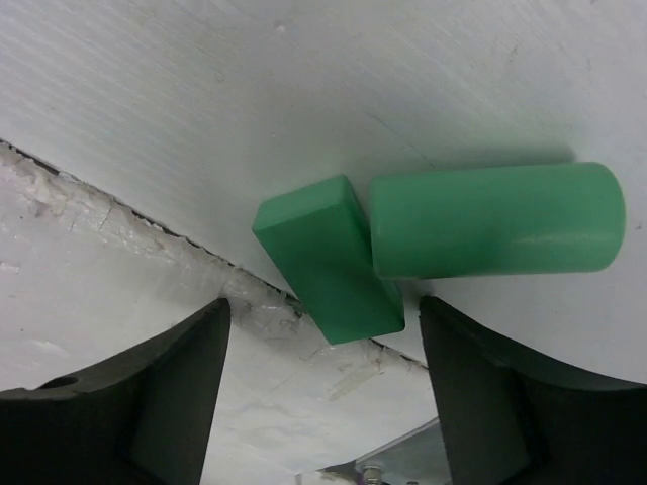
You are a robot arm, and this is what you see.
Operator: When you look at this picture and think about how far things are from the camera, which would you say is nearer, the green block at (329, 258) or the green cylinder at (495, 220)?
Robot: Looks like the green cylinder.
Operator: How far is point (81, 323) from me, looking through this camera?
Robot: The camera is 16.1 cm from point (81, 323).
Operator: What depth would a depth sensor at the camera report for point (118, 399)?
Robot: I'd estimate 6.9 cm.
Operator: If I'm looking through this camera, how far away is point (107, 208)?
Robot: Its depth is about 12.7 cm.
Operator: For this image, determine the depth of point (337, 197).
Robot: It's about 10.7 cm away.
